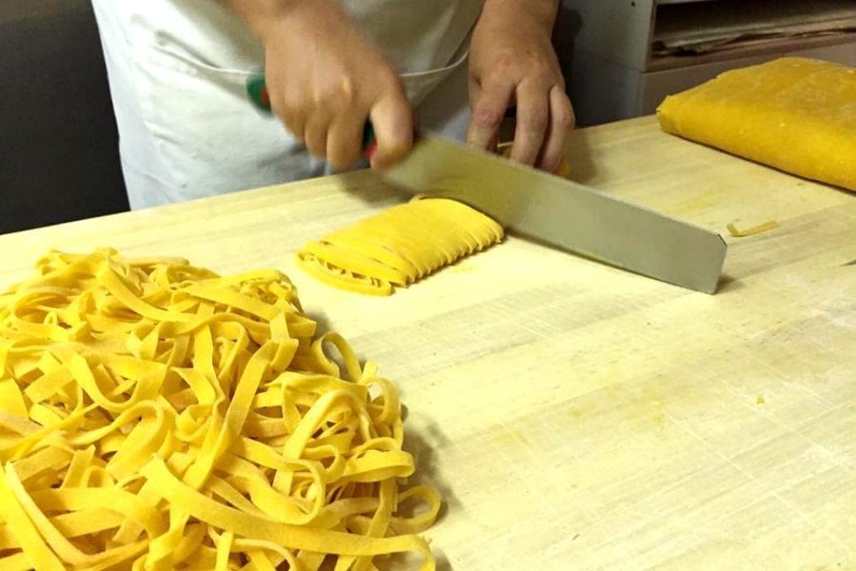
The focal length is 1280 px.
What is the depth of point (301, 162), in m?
1.222
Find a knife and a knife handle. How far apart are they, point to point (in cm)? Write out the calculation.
Knife: at (555, 209), depth: about 99.7 cm
Knife handle: at (264, 106), depth: about 114.5 cm
Difference across the image: about 26.6 cm
Depth difference = 114.5 - 99.7 = 14.8 cm
Straight-line distance = sqrt(difference across the image^2 + depth difference^2) = sqrt(26.6^2 + 14.8^2) = 30.4 cm
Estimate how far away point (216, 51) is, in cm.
114.5
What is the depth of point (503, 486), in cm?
79.1
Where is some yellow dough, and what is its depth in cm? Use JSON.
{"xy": [398, 246], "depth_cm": 98.0}
